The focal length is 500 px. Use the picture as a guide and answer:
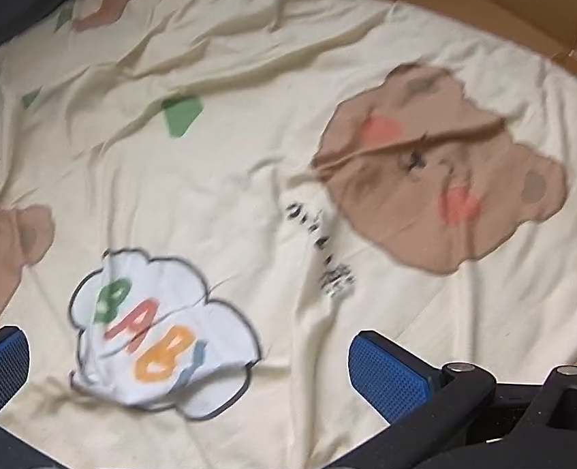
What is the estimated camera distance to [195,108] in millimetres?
495

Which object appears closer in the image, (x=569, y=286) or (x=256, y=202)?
(x=569, y=286)

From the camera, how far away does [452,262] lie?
14.22 inches

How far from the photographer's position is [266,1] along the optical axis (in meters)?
0.550

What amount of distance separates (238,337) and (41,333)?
0.507 ft

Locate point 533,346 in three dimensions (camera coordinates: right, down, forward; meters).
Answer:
(0.169, 0.076, 0.314)

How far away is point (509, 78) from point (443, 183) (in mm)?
164

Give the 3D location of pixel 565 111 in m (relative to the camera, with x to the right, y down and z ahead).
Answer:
(0.273, -0.113, 0.433)

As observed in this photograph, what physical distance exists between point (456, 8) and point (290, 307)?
47.2 centimetres

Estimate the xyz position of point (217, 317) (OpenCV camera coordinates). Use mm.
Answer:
(-49, 58, 355)

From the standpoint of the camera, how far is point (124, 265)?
391 mm

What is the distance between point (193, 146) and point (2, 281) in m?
0.213

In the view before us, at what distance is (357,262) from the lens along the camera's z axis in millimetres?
370

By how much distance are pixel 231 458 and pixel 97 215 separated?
9.70 inches

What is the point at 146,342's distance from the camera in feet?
1.130

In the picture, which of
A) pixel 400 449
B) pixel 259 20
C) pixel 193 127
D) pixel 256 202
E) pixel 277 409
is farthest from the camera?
pixel 259 20

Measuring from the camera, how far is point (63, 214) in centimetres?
43.2

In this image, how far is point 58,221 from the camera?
0.426 metres

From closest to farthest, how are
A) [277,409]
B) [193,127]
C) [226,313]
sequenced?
[277,409], [226,313], [193,127]

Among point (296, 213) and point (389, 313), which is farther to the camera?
point (296, 213)

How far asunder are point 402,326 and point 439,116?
20.5cm

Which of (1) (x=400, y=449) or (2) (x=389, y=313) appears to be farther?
(2) (x=389, y=313)

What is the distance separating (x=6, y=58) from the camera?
0.607 m
